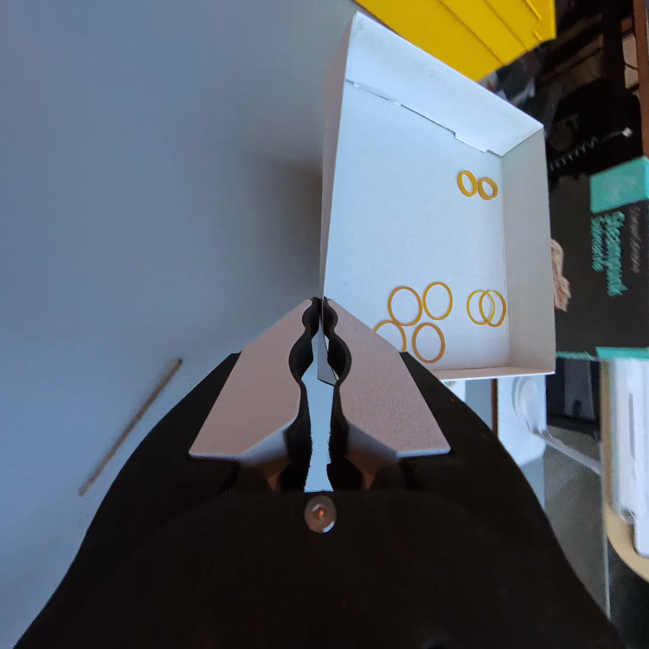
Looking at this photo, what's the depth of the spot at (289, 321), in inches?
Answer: Approx. 4.4 inches.
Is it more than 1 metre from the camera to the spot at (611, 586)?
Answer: Yes.
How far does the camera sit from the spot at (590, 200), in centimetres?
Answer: Approx. 29.7 centimetres.
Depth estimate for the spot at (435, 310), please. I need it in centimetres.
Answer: Approx. 19.6 centimetres.
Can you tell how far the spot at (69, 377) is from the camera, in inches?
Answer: Approx. 6.6 inches.
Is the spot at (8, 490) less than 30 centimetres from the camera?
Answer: Yes.
